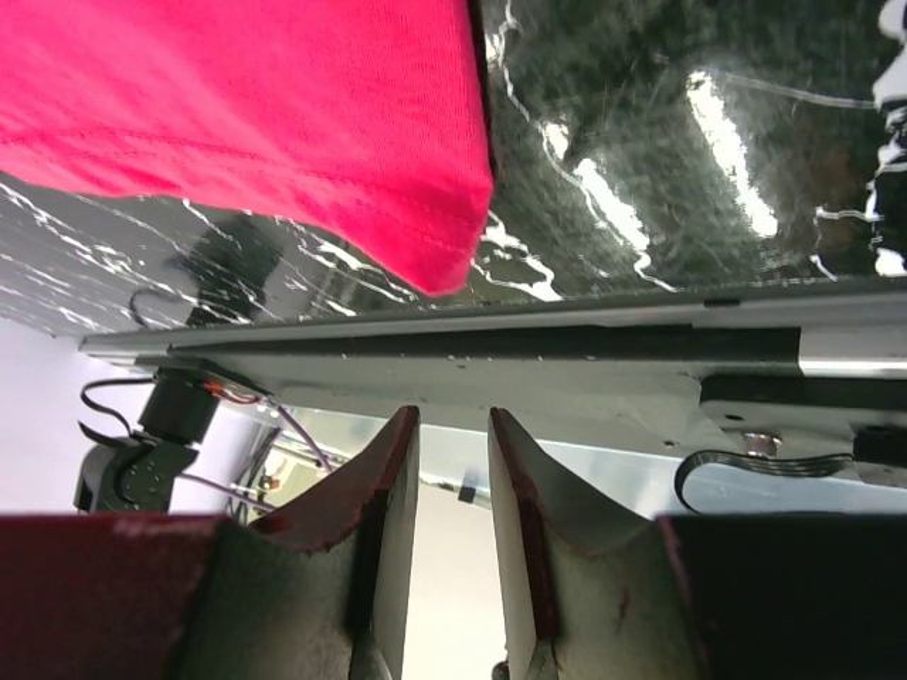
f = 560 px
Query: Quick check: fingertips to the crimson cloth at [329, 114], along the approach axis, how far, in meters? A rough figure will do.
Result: 0.03 meters
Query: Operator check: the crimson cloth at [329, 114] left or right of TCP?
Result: Left
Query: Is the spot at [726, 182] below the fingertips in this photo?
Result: No
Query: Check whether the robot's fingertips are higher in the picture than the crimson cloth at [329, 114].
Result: No
